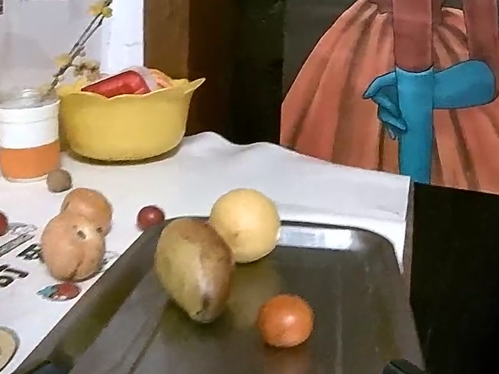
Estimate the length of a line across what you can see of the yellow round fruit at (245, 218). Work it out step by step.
Physical span ≈ 5.4 cm
Opposite edges: (228, 192), (268, 253)
Apparent span = √((268 − 228)² + (253 − 192)²) = 73 px
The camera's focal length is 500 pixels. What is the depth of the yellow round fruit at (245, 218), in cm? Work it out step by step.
Distance from the camera = focal length × physical span / apparent span = 500 × 5.4 / 73 = 37.0 cm
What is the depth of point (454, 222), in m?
0.922
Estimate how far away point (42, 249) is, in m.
0.347
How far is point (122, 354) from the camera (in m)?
0.280
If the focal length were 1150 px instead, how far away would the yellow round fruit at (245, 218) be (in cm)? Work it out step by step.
Distance from the camera = focal length × physical span / apparent span = 1150 × 5.4 / 73 = 85.1 cm
